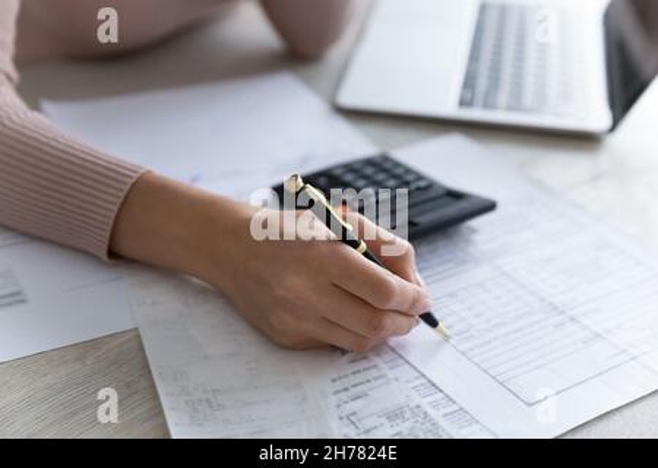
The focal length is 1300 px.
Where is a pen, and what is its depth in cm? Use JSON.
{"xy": [348, 236], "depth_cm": 81.4}
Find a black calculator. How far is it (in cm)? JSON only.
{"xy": [394, 177], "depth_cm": 96.1}
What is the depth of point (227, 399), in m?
0.78
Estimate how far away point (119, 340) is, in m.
0.83
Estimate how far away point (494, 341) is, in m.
0.83
